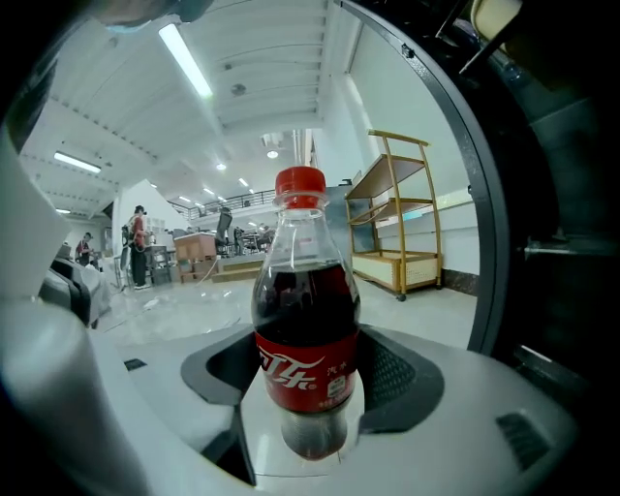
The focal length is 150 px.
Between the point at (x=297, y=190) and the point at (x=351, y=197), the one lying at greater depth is the point at (x=351, y=197).
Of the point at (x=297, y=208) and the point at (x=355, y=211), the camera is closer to the point at (x=297, y=208).
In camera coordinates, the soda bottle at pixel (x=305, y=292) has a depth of 0.069 m.
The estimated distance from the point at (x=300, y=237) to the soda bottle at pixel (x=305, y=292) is 0.028 m.
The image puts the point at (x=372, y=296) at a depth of 0.729 m.
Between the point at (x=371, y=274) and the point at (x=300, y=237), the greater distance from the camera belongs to the point at (x=371, y=274).
